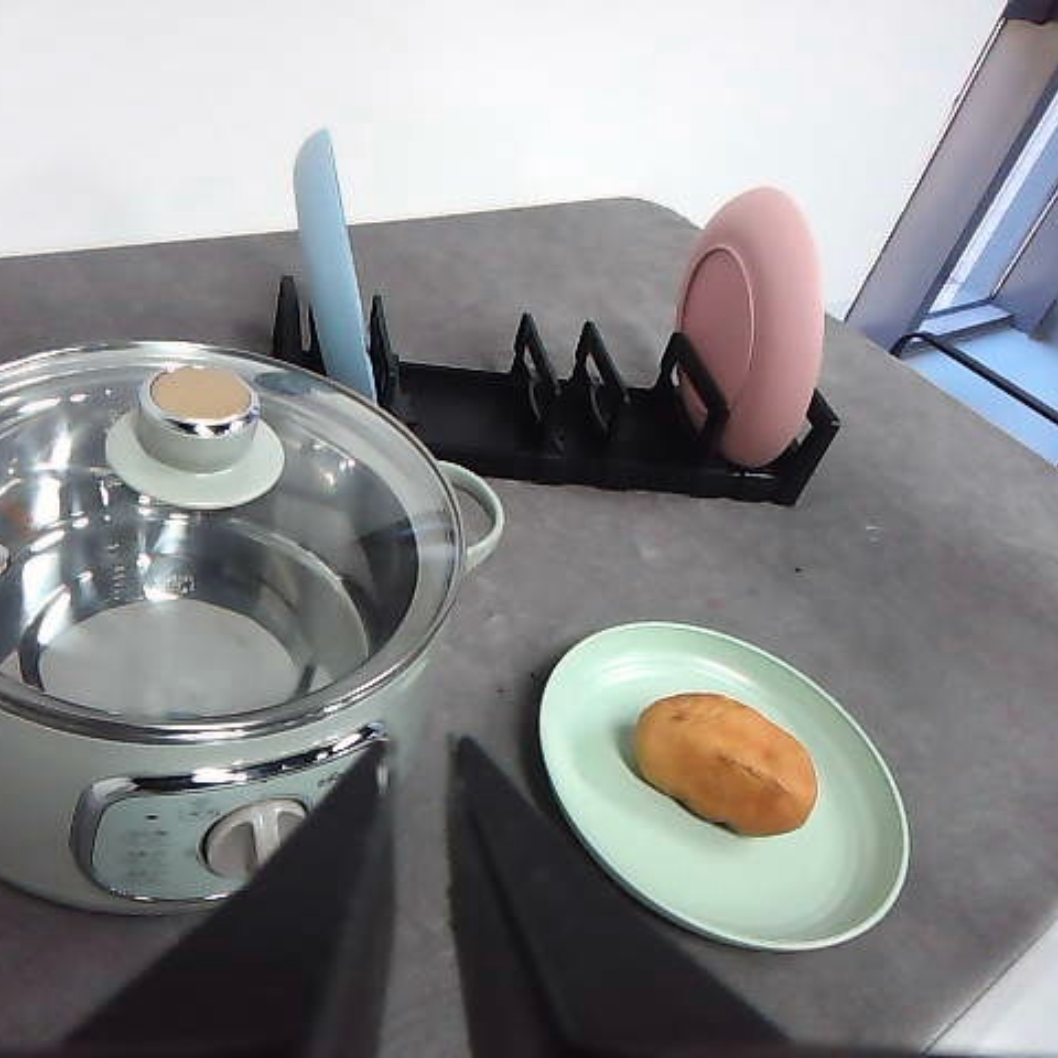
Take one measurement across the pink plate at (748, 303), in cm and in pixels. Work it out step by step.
Real size ≈ 19.6 cm
Opposite edges: (750, 190), (750, 466)
Size in pixels = 466 - 190 = 276 px
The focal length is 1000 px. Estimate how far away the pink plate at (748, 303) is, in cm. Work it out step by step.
Distance = focal length · real size / size in pixels = 1000 · 19.6 / 276 = 71.0 cm
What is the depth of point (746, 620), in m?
0.679
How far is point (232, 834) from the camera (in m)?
0.364
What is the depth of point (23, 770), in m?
0.353
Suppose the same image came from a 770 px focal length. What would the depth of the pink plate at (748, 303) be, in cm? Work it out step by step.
Distance = focal length · real size / size in pixels = 770 · 19.6 / 276 = 54.7 cm
